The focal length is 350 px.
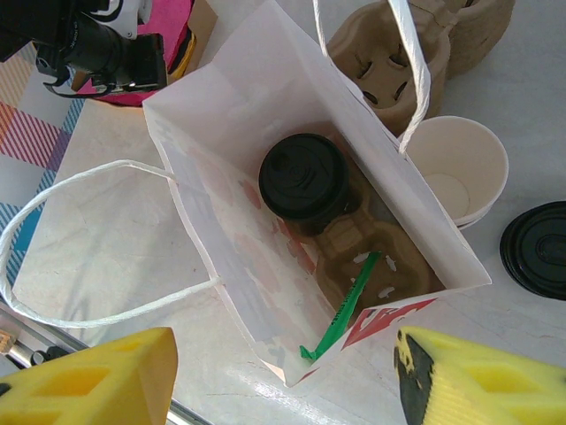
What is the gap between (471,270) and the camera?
0.165 meters

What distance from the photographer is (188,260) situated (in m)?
0.516

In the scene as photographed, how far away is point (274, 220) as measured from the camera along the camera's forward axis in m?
0.388

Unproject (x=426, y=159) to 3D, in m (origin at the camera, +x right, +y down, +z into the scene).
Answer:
(0.139, -0.051, 0.325)

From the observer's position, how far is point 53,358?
546 millimetres

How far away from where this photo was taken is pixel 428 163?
339mm

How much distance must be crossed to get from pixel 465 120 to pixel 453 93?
182mm

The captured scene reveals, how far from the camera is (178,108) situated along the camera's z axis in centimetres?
25.1

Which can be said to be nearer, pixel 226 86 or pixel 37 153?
pixel 226 86

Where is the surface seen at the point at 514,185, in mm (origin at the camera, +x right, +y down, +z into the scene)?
(259, -31, 379)

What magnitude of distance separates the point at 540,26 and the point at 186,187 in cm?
45.3

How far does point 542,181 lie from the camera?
37.0cm

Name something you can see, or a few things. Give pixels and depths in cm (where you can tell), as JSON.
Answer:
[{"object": "green stick", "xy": [345, 310]}, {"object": "empty paper cup", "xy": [460, 169], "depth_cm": 33.1}, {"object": "loose black lid", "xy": [539, 249], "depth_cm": 33.1}, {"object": "takeout coffee", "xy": [302, 177], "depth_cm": 32.3}, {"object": "white paper bag", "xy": [222, 230], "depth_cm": 24.5}, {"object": "cardboard carrier", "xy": [407, 251], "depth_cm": 36.3}]

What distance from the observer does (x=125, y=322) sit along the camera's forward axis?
0.536 meters

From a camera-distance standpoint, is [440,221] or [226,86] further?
[226,86]

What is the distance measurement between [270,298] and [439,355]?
176 millimetres

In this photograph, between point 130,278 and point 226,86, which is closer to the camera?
point 226,86

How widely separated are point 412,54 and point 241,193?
0.852ft
